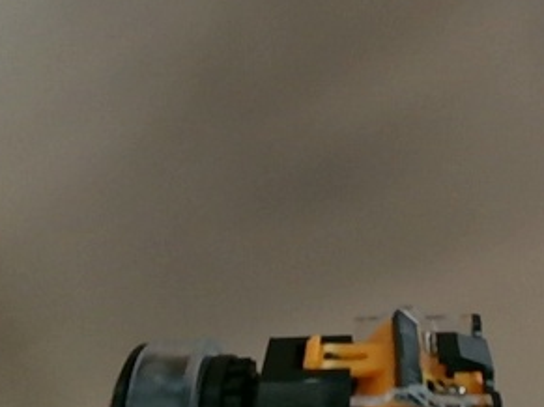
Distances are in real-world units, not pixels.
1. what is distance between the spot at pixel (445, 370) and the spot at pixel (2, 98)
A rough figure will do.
0.32m
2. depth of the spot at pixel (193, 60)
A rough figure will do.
0.35m
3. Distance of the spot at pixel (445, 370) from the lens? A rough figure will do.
0.13m
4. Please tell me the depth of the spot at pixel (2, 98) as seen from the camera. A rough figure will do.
0.39m
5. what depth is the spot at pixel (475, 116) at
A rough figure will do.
0.34m
